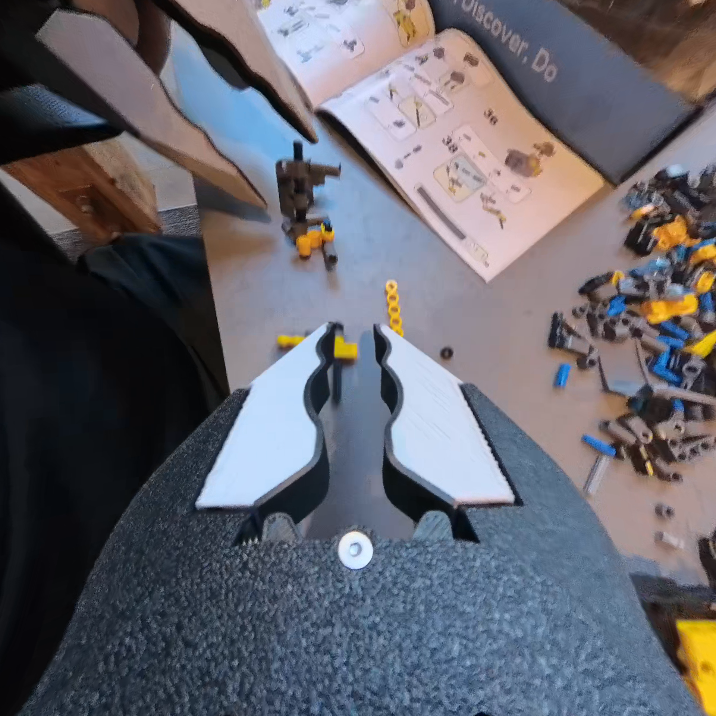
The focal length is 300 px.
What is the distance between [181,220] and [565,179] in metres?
1.085

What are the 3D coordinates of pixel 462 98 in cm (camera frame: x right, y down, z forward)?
(7.7, -19.1, 22.1)

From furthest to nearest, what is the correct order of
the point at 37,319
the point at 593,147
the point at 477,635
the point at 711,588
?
the point at 593,147 → the point at 37,319 → the point at 711,588 → the point at 477,635

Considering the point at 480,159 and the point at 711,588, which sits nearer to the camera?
the point at 711,588

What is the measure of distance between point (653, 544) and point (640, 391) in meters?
0.083

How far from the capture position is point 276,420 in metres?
0.083

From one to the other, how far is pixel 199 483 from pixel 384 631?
0.153 ft

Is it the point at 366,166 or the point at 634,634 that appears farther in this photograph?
the point at 366,166

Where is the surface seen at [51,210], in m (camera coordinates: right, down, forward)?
(-0.999, -0.479, 0.978)

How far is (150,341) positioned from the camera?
9.62 inches

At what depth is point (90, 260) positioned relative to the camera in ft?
1.015

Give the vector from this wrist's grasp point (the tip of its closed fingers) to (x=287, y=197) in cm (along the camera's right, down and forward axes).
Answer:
(-4.1, -8.0, 2.4)

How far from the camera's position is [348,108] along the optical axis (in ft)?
0.692

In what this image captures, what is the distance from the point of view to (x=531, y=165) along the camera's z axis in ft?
0.724

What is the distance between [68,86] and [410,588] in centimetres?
21.5

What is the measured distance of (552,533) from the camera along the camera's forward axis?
5.8cm

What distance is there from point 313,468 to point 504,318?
16.9 cm

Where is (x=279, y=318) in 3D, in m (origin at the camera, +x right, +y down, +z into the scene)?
(-0.049, -0.025, 0.187)

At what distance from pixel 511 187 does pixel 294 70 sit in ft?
0.583

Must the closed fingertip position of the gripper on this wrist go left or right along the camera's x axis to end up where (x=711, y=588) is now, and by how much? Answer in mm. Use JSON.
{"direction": "right", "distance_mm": 168}

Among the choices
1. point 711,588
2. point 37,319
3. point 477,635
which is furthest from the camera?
point 37,319

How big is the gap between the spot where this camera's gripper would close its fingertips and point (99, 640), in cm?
12.8

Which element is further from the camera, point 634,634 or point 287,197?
point 287,197

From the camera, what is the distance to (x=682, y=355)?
0.603ft

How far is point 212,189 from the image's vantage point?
0.208 m

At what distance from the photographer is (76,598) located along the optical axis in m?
0.152

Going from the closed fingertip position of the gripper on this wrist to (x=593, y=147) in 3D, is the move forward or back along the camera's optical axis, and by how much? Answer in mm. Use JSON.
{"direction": "forward", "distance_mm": 62}
